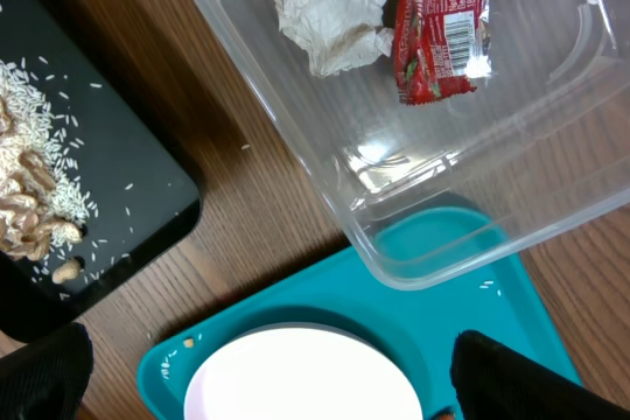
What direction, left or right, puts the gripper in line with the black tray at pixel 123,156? Left.
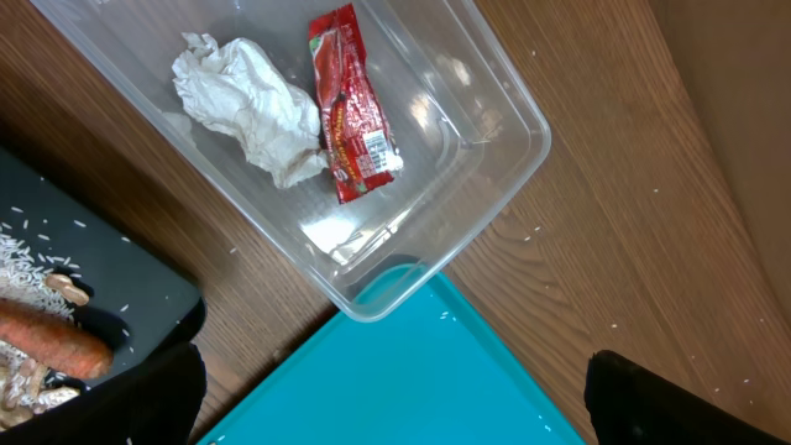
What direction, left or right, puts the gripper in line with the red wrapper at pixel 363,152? Left.
